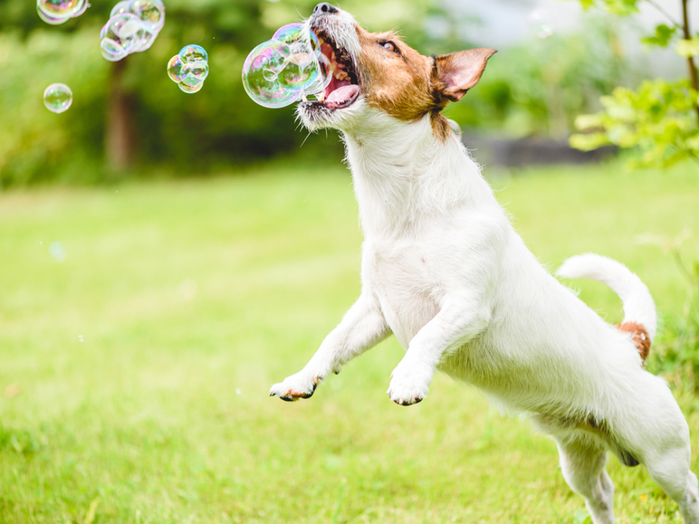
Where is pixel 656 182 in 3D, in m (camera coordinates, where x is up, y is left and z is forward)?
(1.26, -4.85, 9.98)

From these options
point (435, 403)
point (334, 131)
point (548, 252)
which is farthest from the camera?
point (334, 131)

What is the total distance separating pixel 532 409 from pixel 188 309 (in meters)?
5.38

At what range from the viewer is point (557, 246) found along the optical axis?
7.32 m

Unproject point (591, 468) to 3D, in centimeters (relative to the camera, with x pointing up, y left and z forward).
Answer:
(-98, -115, 301)

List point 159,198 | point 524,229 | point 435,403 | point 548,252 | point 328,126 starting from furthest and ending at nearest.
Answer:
1. point 159,198
2. point 524,229
3. point 548,252
4. point 435,403
5. point 328,126

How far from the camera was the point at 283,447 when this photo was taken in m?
4.07

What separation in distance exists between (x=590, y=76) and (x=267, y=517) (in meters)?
13.8

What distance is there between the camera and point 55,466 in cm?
373

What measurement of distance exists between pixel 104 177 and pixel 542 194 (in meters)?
11.4

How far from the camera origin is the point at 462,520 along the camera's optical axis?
3207 millimetres

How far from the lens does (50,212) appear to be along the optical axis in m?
14.0

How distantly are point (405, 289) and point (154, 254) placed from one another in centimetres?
856

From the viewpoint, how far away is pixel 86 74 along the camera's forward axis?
17.8 m

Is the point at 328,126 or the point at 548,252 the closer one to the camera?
the point at 328,126

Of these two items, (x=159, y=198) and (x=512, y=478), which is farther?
(x=159, y=198)

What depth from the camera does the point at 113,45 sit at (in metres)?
3.78

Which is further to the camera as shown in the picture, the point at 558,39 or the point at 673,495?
the point at 558,39

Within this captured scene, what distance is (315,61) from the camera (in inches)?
107

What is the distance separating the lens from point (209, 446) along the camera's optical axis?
4069 millimetres

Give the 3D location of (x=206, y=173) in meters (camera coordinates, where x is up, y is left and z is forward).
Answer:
(2.47, 3.97, 17.51)

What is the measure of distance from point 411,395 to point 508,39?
15.6 meters

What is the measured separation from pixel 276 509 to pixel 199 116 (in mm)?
17041
